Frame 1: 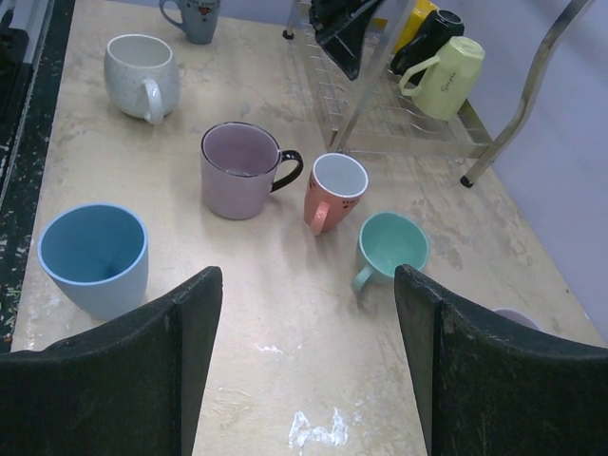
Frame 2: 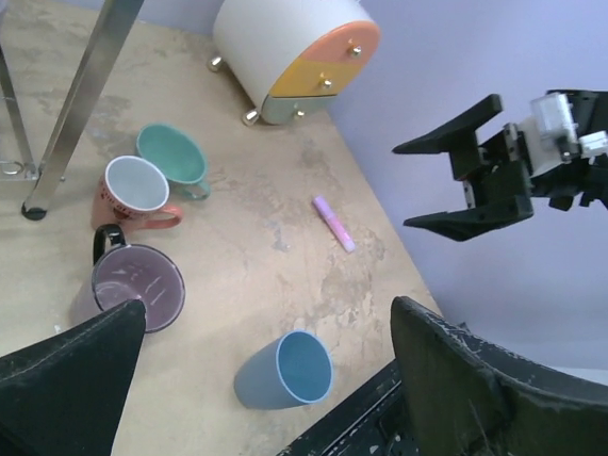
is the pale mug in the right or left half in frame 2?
left

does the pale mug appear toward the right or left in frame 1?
left

